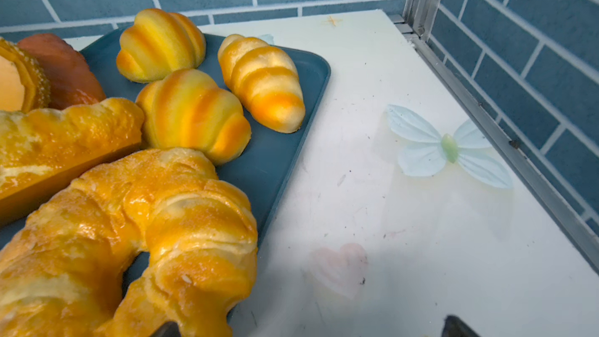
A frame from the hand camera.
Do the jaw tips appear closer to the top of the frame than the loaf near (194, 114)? No.
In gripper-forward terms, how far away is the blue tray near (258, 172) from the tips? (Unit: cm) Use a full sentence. The approach-axis offset between the TCP and the blue tray near (258, 172) is 13.2cm.
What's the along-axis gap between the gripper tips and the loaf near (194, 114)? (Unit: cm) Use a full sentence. Along where the gripper points, the separation between its tips and the loaf near (194, 114) is 13.2cm.
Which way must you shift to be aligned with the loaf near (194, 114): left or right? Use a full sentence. In this image, the loaf near (194, 114) sits on the gripper's left.
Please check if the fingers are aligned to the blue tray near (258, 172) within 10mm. No
